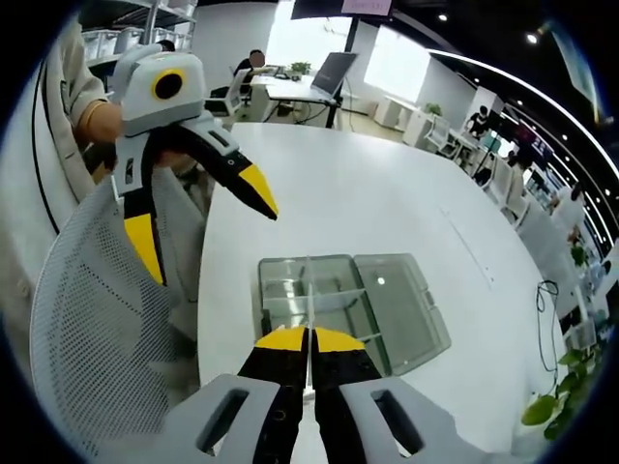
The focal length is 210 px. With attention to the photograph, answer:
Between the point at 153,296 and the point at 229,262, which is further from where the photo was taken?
the point at 229,262

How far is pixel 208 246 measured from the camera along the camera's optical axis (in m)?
0.28

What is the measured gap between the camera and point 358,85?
373.6cm

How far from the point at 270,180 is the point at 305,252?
0.640 ft

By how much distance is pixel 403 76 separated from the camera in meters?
3.45

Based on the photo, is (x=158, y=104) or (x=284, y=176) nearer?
(x=158, y=104)

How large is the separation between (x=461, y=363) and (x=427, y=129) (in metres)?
3.88

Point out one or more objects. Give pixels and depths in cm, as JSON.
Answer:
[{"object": "box", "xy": [338, 301], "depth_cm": 23.0}]

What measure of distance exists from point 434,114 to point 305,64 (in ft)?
7.94

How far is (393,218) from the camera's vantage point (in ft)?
1.34

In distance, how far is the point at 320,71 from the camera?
79.9cm

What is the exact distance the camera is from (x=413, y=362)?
18.2cm

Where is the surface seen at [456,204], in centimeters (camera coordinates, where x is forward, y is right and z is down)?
(55.3, 49.3, -10.7)

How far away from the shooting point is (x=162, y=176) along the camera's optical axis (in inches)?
8.33

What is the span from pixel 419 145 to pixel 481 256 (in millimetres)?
3575

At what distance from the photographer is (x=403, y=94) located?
3775 millimetres

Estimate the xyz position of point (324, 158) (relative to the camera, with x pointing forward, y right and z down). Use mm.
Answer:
(532, 39, -215)

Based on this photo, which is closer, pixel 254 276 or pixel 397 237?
pixel 254 276
